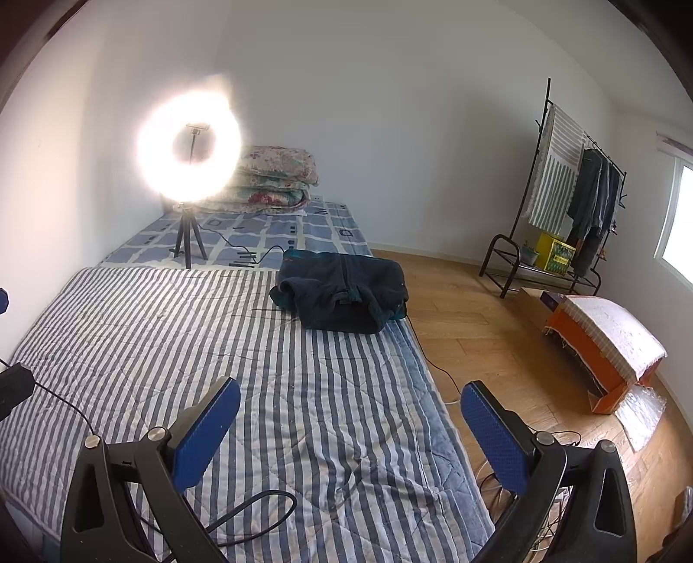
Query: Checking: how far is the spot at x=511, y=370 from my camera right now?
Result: approximately 104cm
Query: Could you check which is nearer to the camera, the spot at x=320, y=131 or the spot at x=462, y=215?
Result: the spot at x=320, y=131
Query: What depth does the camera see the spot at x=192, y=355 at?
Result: approximately 42cm
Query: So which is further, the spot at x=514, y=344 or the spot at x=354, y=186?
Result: the spot at x=354, y=186
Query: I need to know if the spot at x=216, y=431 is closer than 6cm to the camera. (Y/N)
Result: N
